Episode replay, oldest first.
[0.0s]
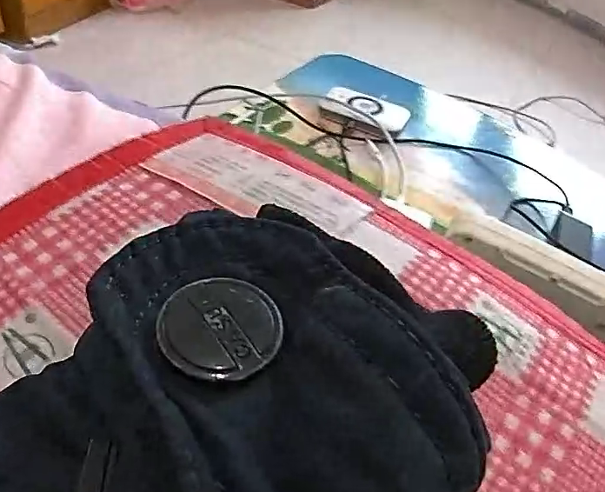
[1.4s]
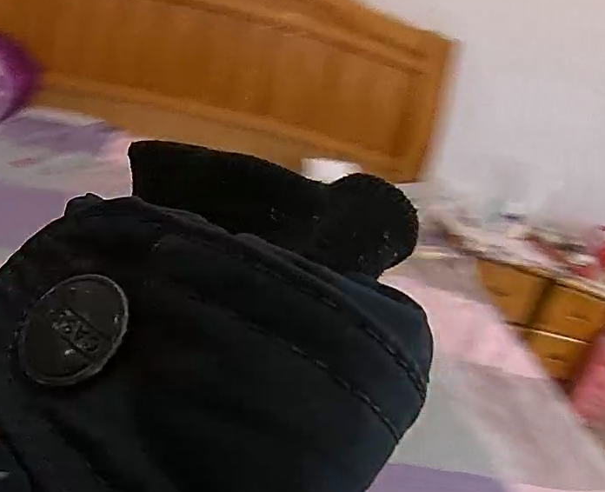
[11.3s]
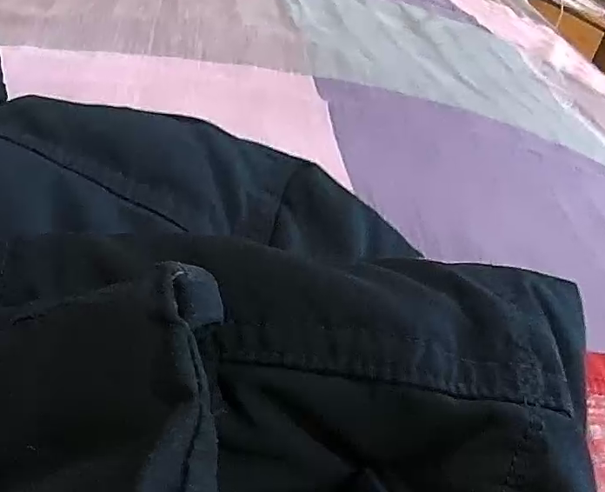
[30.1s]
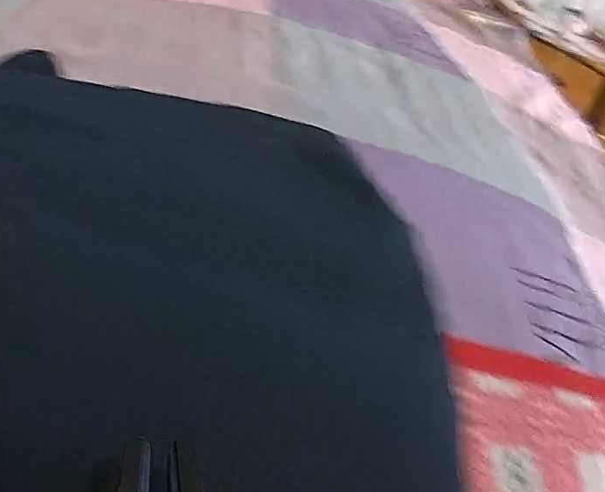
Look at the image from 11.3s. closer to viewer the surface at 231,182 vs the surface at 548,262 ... the surface at 231,182
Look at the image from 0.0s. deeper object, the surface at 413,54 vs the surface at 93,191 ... the surface at 413,54
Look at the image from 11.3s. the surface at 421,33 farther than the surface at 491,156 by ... 184 millimetres
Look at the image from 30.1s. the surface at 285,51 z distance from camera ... 607 millimetres
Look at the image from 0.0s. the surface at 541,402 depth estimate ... 220 millimetres
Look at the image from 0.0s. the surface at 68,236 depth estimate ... 254 millimetres
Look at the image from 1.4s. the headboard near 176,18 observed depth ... 1514 millimetres
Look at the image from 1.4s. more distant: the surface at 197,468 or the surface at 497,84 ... the surface at 497,84
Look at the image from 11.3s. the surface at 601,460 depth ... 179 millimetres
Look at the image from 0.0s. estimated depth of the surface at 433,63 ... 1633 millimetres
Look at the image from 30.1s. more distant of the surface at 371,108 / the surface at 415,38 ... the surface at 415,38
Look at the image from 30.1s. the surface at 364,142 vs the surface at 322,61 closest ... the surface at 364,142
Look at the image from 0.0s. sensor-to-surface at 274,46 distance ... 1543 millimetres
